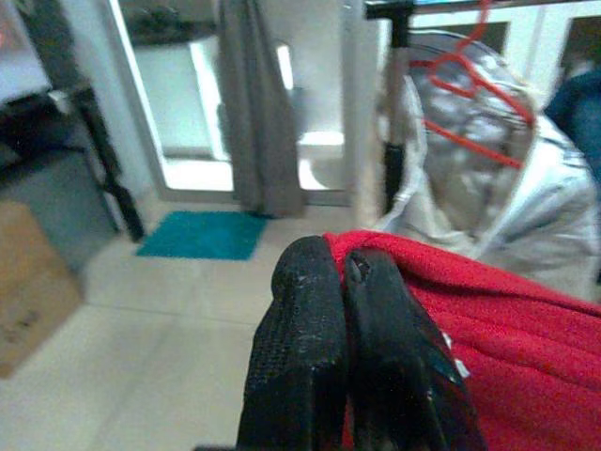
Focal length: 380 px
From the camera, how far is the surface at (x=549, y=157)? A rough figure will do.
about 0.34 m
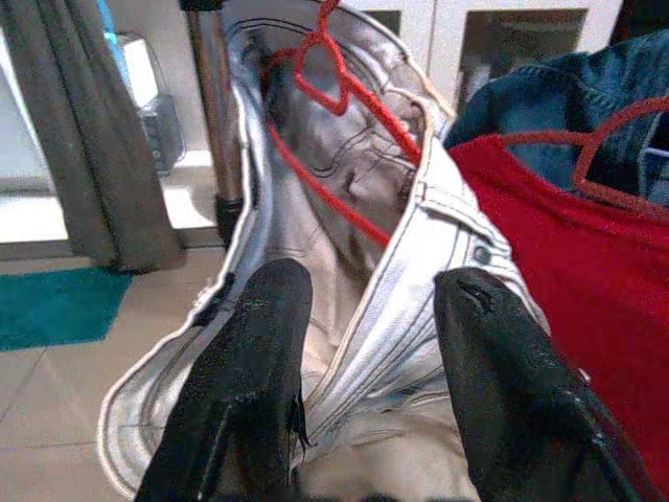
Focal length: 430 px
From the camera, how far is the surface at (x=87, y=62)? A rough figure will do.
about 0.95 m
